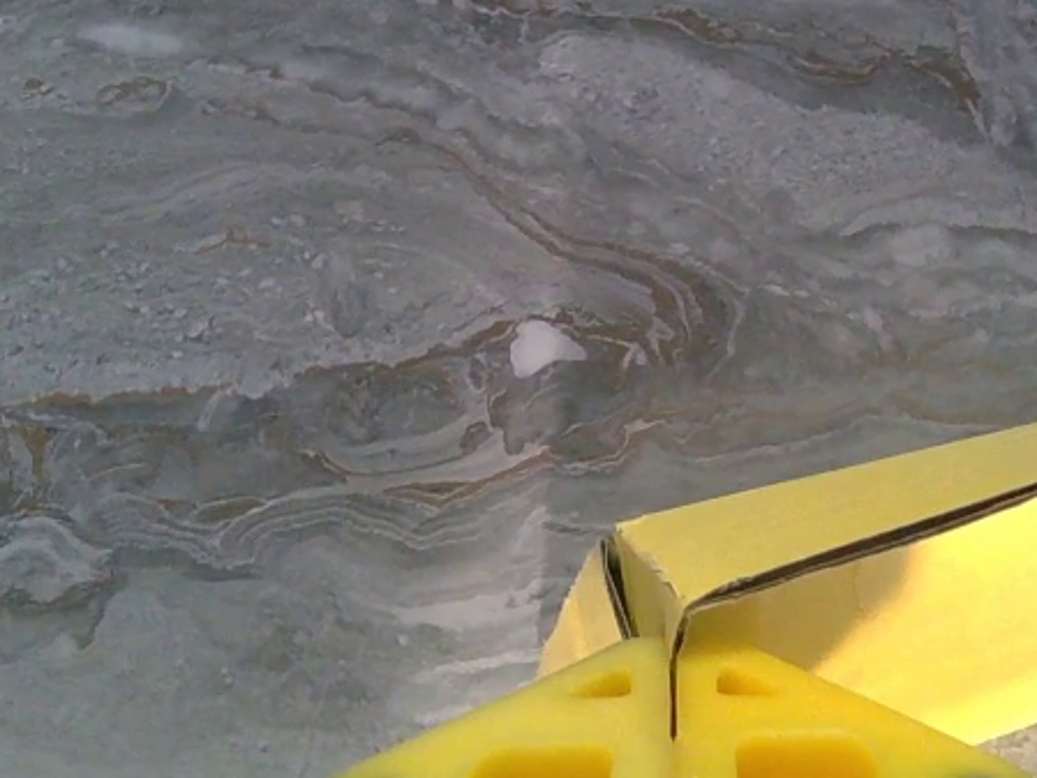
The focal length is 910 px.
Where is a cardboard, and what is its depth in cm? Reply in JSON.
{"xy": [989, 582], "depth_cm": 10.4}
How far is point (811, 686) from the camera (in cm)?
7.8
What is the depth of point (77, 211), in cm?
26.8
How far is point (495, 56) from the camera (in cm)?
32.2
